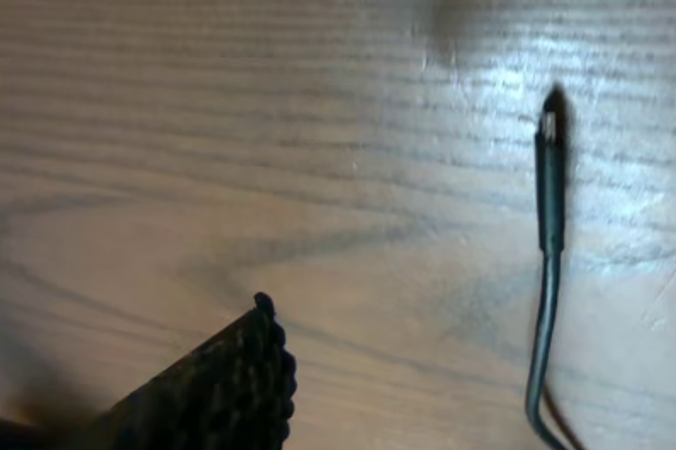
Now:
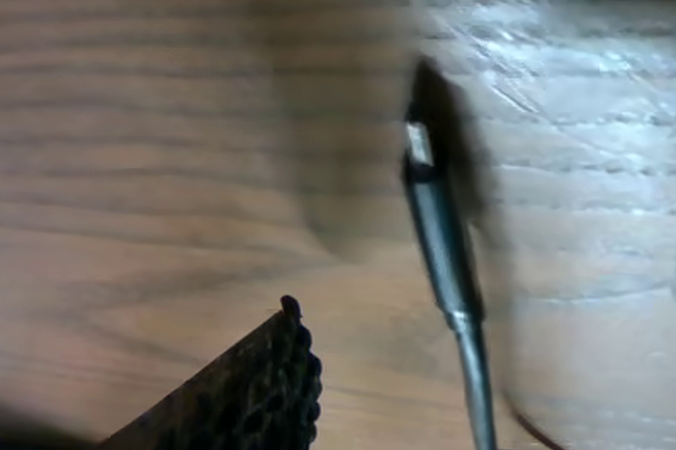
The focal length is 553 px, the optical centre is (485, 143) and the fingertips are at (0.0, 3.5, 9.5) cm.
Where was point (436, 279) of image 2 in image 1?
[543, 214]
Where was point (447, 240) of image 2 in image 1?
[555, 184]
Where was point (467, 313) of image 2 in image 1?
[556, 243]
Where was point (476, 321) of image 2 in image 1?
[558, 251]
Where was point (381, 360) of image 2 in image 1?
[454, 328]
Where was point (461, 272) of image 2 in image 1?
[559, 209]
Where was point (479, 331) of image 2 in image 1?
[559, 262]
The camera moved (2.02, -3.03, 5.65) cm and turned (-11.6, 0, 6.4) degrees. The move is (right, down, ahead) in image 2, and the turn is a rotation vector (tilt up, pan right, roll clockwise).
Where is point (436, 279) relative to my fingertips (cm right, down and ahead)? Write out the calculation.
In image 1: (543, 214)
Lens distortion: small
Corrected for the turn = (543, 214) rotated by (11.6, 0, -6.4) degrees = (544, 95)
Parallax in y = 95 - 279 = -184 px
Pixels from centre = 95 - 143 = -48 px
Depth = (focal length * move down - pixels from centre * move ahead) / parallax = (553 * (-3.03) - (-48) * 5.65) / (-184) = (-1675.59 - (-271.2)) / (-184) = -1404.39 / (-184) = 7.6 cm
Right of the camera = (x - centre x) * depth / focal length = (436 - 485) * 7.6 / 553 = -0.7 cm
Down from the camera = (y - centre y) * depth / focal length = (279 - 143) * 7.6 / 553 = 1.9 cm
From the fingertips = (right, down, depth) - fingertips = (-0.7, 1.9, 7.6) - (0.0, 3.5, 9.5) = (-0.7, -1.6, -1.9) cm
Between the fingers? no
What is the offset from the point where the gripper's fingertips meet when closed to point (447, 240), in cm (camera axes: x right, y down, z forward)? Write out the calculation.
In image 1: (555, 184)
Lens distortion: small
Corrected for the turn = (555, 184) rotated by (11.6, 0, -6.4) degrees = (553, 64)
Parallax in y = 64 - 240 = -176 px
Pixels from centre = 64 - 143 = -79 px
Depth = (focal length * move down - pixels from centre * move ahead) / parallax = (553 * (-3.03) - (-79) * 5.65) / (-176) = (-1675.59 - (-446.35)) / (-176) = -1229.24 / (-176) = 7.0 cm
Right of the camera = (x - centre x) * depth / focal length = (447 - 485) * 7.0 / 553 = -0.5 cm
Down from the camera = (y - centre y) * depth / focal length = (240 - 143) * 7.0 / 553 = 1.2 cm
From the fingertips = (right, down, depth) - fingertips = (-0.5, 1.2, 7.0) - (0.0, 3.5, 9.5) = (-0.5, -2.3, -2.5) cm
Between the fingers? no
